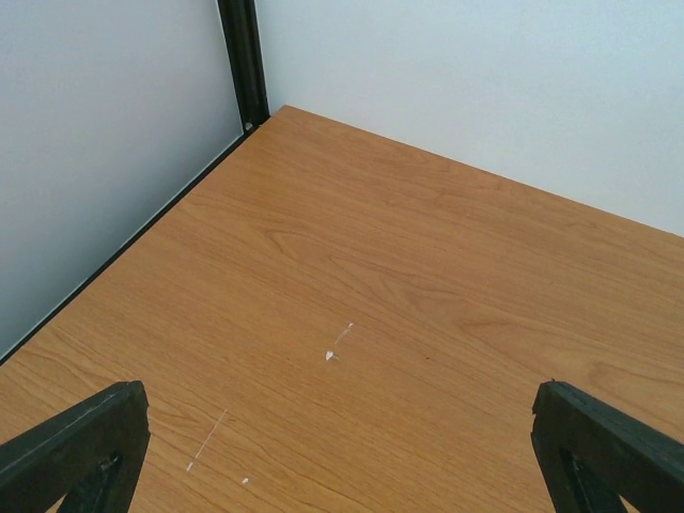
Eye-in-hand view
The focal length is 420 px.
Is the gap between the camera and the point at 415,271 smaller than 10in? Format: JSON
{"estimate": false}
Compute the depth of the point at 135,422 in camera coordinates. Measure in inches. Format: JSON
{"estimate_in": 3.5}
Could you figure out which of the point at 491,398 and the point at 361,106 is farther away? Format: JSON
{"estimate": "point at 361,106"}
How far is the point at 437,164 from me, looking through this camera? Measure in inches. Format: JSON
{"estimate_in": 19.2}
Camera distance of the point at 119,120? Measure in inches. Format: JSON
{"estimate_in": 16.0}
What's the camera's distance to the point at 186,317? Measure in inches. Format: JSON
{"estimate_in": 14.0}
Could you tell me how far apart the point at 437,164 and the point at 415,271 really are? Measure in inches. Format: JSON
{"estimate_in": 6.4}
